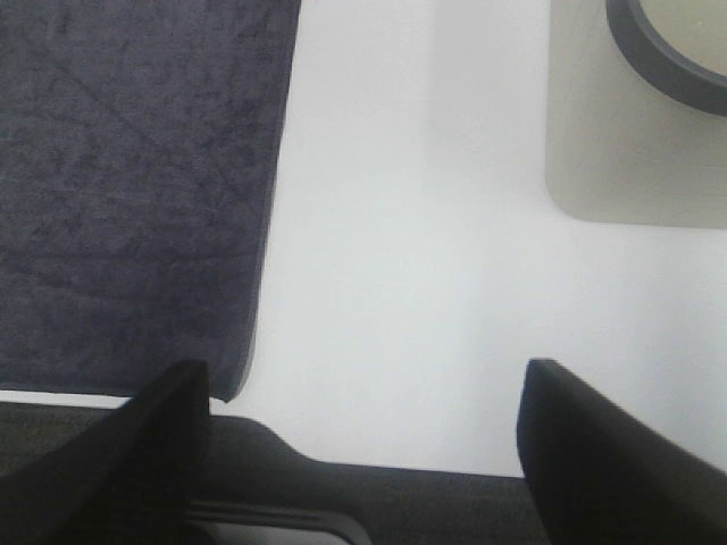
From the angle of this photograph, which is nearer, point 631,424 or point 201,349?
point 631,424

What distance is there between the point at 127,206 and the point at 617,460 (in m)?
0.423

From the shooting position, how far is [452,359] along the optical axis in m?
0.386

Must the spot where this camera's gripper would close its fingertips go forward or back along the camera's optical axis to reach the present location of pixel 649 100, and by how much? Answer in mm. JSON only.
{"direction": "forward", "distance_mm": 112}

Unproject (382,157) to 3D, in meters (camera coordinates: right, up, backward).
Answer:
(0.014, 0.072, -0.426)

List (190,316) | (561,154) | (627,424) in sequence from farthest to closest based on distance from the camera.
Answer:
(190,316)
(561,154)
(627,424)

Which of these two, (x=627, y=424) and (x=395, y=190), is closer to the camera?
(x=627, y=424)

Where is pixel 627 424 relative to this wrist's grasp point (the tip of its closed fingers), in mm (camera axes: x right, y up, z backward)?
(42, 4, 29)

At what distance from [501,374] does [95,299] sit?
0.297m

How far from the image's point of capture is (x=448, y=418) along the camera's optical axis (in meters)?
0.378

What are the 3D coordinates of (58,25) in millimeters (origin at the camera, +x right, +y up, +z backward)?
(-257, 192, -484)

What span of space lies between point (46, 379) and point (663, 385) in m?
0.424

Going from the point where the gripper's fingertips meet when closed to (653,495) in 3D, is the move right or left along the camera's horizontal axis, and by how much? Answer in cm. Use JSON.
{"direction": "right", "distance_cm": 3.6}

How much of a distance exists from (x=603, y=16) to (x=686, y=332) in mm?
229

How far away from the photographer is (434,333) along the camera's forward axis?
1.285ft

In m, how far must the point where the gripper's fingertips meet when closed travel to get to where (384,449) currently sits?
0.275

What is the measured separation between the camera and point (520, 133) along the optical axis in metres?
0.419

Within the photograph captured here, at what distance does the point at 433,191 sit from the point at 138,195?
0.741 ft

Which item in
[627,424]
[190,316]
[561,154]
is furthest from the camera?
[190,316]

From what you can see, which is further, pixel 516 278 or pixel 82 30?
pixel 82 30

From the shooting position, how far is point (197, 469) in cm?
11.4

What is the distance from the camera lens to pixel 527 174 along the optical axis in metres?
0.411

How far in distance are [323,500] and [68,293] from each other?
24.0 centimetres

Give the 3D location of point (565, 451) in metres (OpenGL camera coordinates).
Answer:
(0.035, -0.034, -0.098)

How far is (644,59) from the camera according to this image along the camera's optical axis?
0.214m

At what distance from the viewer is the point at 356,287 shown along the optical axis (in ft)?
1.328

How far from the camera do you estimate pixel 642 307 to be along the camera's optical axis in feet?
1.252
